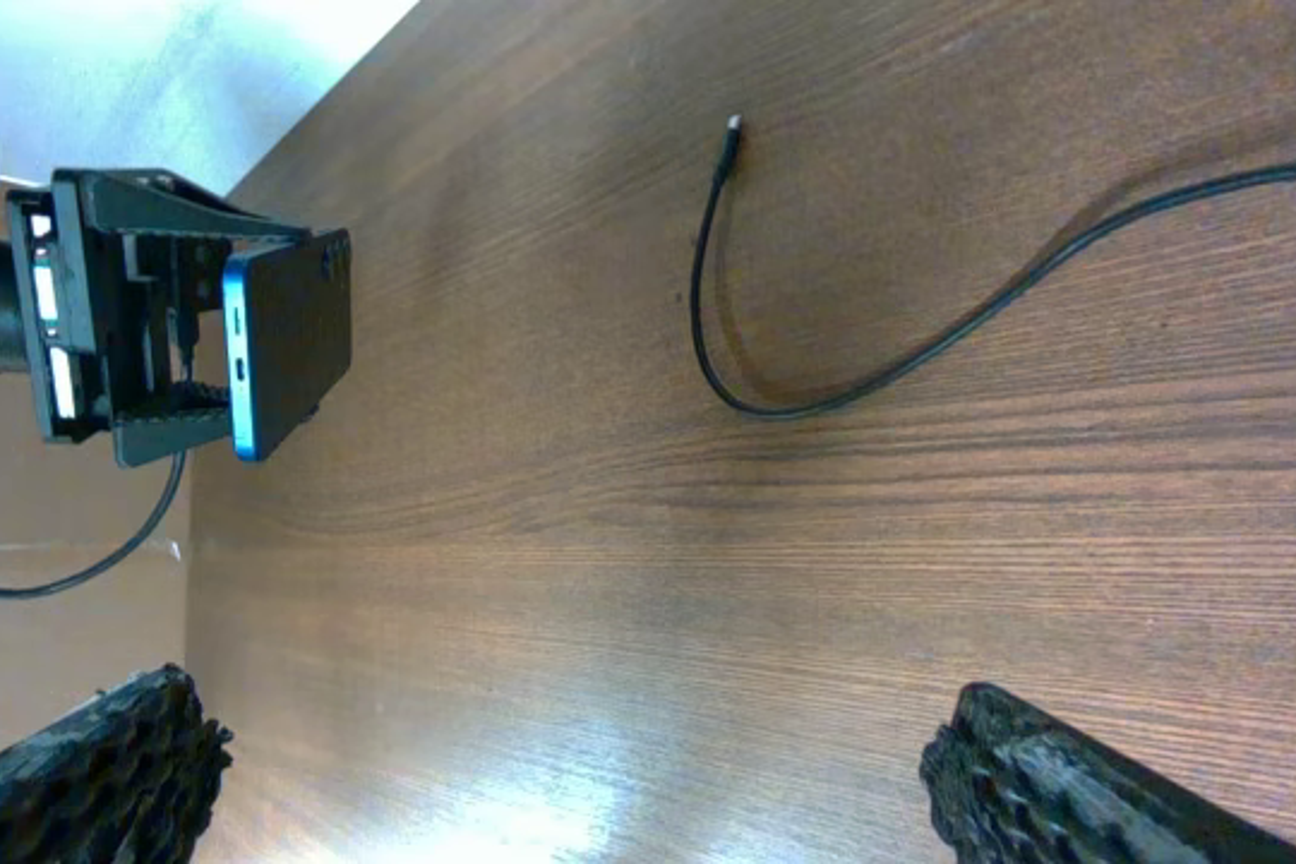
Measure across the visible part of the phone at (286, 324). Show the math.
True size ≈ 7.3 cm
Endpoints: (286, 246), (286, 435)
Size in the image = 435 − 246 = 189 px
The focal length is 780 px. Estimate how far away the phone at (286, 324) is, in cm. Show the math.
Distance = focal length × true size ÷ size in the image = 780 × 7.3 ÷ 189 = 30.1 cm
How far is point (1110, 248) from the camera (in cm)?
25.4
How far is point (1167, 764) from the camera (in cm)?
23.2
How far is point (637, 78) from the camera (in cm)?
42.5
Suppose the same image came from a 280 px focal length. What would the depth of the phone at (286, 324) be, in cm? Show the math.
Distance = focal length × true size ÷ size in the image = 280 × 7.3 ÷ 189 = 10.8 cm
